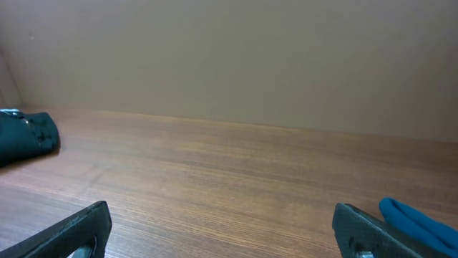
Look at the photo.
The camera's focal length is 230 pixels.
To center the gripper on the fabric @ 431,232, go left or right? I'm going with right.
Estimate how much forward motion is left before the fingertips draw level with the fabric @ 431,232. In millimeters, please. It's 136 millimeters.
